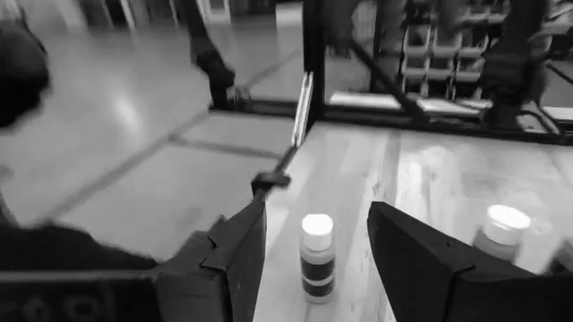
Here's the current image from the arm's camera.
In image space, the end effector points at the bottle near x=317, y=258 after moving down.
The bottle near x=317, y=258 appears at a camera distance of 26.5 centimetres.
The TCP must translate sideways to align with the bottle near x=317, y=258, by 1.6 centimetres to the right.
